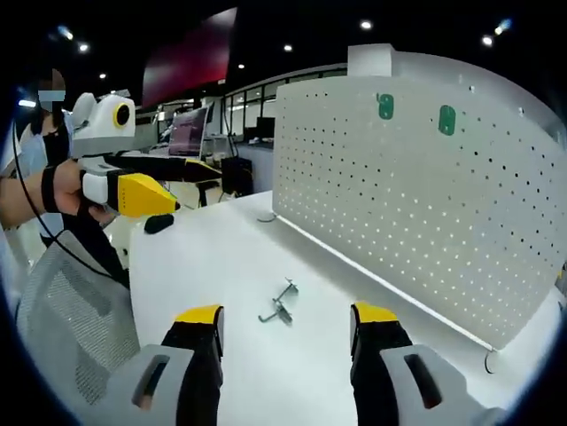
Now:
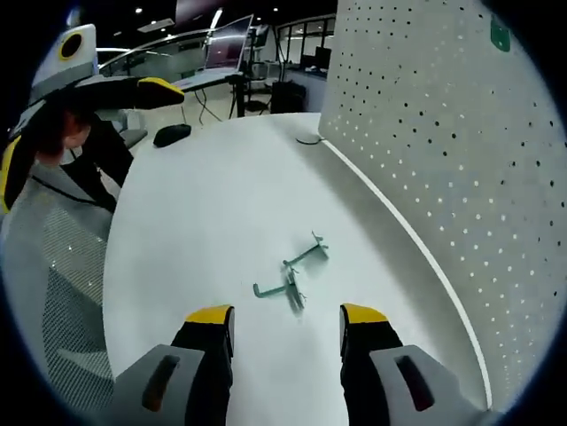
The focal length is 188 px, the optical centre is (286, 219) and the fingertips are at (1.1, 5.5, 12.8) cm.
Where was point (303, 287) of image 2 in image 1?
[288, 311]
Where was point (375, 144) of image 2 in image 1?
[314, 211]
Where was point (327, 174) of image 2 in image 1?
[286, 242]
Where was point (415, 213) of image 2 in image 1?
[356, 253]
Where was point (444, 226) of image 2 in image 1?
[380, 256]
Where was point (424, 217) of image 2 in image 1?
[367, 256]
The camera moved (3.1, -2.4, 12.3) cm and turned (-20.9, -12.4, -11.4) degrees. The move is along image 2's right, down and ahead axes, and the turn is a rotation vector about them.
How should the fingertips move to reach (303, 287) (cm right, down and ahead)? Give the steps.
In image 1: (288, 311)
Lens distortion: too large to triangulate
Depth ≈ 17.6 cm
Right of the camera ≈ 1.7 cm
Down from the camera ≈ 6.7 cm
From the fingertips = (right, down, depth) - fingertips = (1.7, 6.7, 17.6) - (1.1, 5.5, 12.8) = (0.6, 1.2, 4.8) cm
Is that point where the fingertips would close? no
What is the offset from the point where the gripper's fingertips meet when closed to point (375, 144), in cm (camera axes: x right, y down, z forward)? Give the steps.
In image 1: (314, 211)
Lens distortion: too large to triangulate
Depth ≈ 25.1 cm
Right of the camera ≈ 13.8 cm
Down from the camera ≈ -11.7 cm
From the fingertips = (right, down, depth) - fingertips = (13.8, -11.7, 25.1) - (1.1, 5.5, 12.8) = (12.7, -17.2, 12.3) cm
Is that point where the fingertips would close? no
